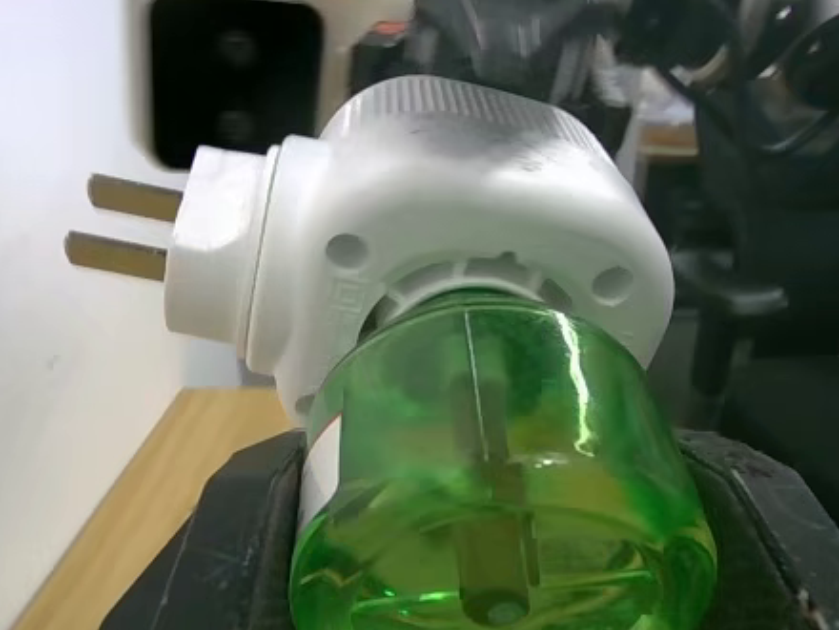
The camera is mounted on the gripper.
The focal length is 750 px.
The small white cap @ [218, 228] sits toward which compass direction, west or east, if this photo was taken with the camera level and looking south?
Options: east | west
east
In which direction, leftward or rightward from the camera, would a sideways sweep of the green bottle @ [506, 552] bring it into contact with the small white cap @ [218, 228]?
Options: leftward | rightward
leftward
